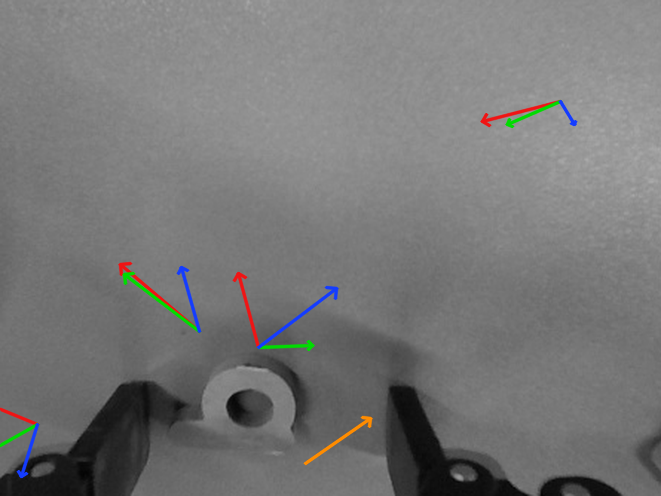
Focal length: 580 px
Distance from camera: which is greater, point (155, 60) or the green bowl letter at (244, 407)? the green bowl letter at (244, 407)
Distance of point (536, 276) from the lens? ~14 centimeters
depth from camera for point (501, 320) ~15 centimeters
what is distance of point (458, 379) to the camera ~15 centimeters
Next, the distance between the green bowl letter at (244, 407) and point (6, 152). ~9 centimeters
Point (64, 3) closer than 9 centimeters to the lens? no
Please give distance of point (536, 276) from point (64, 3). ~13 centimeters
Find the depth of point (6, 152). ~14 centimeters
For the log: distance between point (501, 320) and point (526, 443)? ~4 centimeters
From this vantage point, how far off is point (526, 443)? ~16 centimeters
